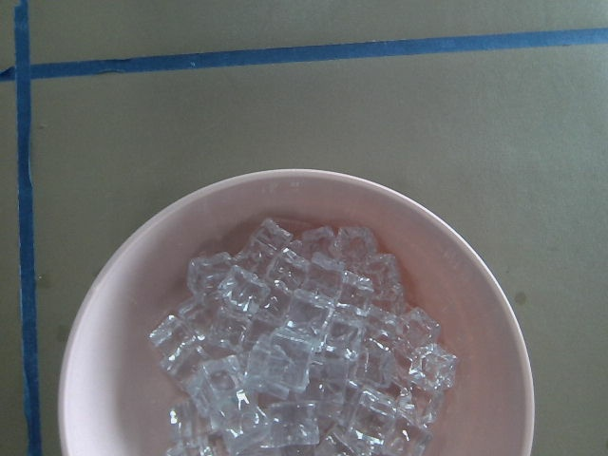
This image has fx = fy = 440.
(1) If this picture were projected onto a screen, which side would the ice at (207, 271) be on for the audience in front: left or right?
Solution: Left
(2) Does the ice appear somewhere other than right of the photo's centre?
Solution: Yes
